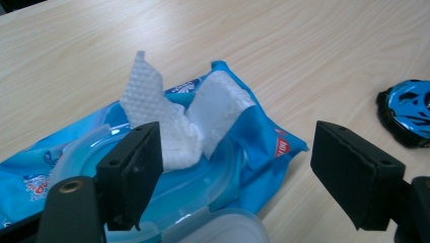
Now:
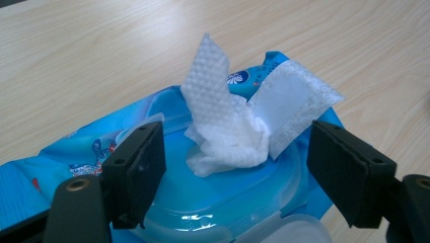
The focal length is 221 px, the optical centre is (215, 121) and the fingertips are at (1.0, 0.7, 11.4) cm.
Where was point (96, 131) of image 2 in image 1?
[54, 142]
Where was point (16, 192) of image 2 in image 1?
out of view
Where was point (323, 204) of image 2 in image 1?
[259, 198]
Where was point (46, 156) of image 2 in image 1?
[4, 169]
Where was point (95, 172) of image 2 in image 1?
[47, 181]
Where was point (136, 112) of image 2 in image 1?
[91, 123]
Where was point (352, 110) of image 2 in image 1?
[304, 110]
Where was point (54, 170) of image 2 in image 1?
[8, 182]
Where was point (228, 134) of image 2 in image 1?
[167, 139]
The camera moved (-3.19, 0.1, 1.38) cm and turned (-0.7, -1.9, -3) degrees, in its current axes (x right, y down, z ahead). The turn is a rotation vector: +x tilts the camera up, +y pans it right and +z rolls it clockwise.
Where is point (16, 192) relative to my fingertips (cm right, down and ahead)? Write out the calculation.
Same point in image 1: out of view, so can't triangulate
Depth by eye ≈ 12.0 cm
Right of the camera = (x − centre x) × depth ÷ focal length = (16 − 215) × 12.0 ÷ 221 = -10.8 cm
Down from the camera = (y − centre y) × depth ÷ focal length = (192 − 121) × 12.0 ÷ 221 = 3.9 cm
From the fingertips = (right, down, depth) − fingertips = (-10.8, 3.9, 12.0) − (1.0, 0.7, 11.4) = (-11.8, 3.2, 0.6) cm
Would the fingertips close on that exact spot? no
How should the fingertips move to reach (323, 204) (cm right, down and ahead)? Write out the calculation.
Same point in image 1: (259, 198)
Lens distortion: small
With the camera's turn undone = (259, 198) rotated by (0.7, 1.9, 3) degrees = (262, 198)
Parallax in x = 262 − 323 = -61 px
Pixels from centre = 262 − 215 = 47 px
Depth = (focal length × move right − pixels from centre × move ahead) ÷ parallax = (221 × (-3.19) − 47 × 1.38) ÷ (-61) = (-704.99 − 64.86) ÷ (-61) = -769.85 ÷ (-61) = 12.6 cm
Right of the camera = (x − centre x) × depth ÷ focal length = (323 − 215) × 12.6 ÷ 221 = 6.2 cm
Down from the camera = (y − centre y) × depth ÷ focal length = (204 − 121) × 12.6 ÷ 221 = 4.7 cm
From the fingertips = (right, down, depth) − fingertips = (6.2, 4.7, 12.6) − (1.0, 0.7, 11.4) = (5.2, 4.0, 1.2) cm
Would the fingertips close on that exact spot? no
